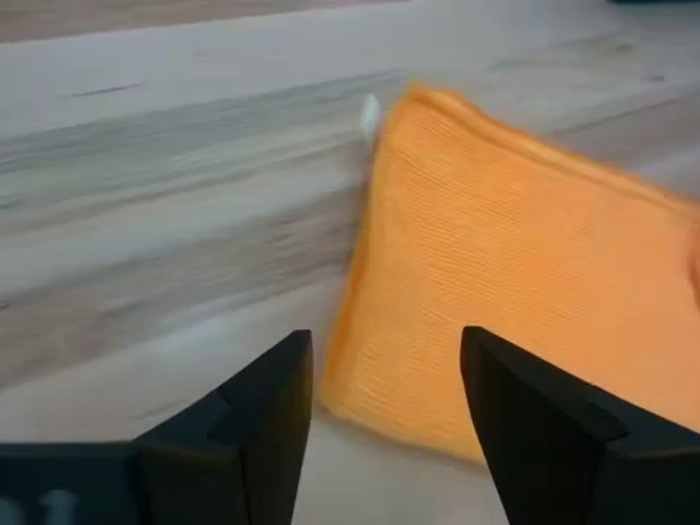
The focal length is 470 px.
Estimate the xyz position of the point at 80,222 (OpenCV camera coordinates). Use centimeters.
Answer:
(-9.4, -1.4, 16.2)

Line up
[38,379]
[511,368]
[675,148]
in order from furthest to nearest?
[675,148] → [38,379] → [511,368]

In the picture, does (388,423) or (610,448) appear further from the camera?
(388,423)

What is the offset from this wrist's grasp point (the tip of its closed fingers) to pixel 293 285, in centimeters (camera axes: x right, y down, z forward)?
(-2.9, -1.2, 6.5)

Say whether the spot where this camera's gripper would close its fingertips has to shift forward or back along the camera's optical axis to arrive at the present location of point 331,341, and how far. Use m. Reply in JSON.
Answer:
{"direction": "forward", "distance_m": 0.057}

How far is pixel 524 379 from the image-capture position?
0.08 meters

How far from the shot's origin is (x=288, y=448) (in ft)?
0.26

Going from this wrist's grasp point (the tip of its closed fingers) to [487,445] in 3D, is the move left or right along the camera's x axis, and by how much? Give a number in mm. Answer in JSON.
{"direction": "right", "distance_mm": 19}

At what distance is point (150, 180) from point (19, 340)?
7.0 cm

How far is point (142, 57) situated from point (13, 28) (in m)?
0.05

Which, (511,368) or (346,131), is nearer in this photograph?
(511,368)

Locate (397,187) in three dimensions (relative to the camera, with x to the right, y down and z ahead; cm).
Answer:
(2.0, -3.1, 19.8)

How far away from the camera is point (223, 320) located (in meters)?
0.16

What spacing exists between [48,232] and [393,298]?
123 millimetres

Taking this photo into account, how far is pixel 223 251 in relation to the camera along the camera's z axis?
17.2 centimetres

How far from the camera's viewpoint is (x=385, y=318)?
6.92 inches

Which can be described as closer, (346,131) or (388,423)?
(388,423)

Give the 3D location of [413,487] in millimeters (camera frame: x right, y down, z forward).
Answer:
(21, 76, 157)

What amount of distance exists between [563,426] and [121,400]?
0.426 feet

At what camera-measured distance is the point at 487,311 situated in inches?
7.48

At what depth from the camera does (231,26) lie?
0.21 meters

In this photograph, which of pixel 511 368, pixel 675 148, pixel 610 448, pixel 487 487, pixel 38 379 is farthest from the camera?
pixel 675 148

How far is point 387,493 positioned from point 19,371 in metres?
0.12

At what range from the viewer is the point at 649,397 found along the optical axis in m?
0.19

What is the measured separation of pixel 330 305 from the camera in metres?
0.17

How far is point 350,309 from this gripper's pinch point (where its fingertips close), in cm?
6.2

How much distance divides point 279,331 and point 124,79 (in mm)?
121
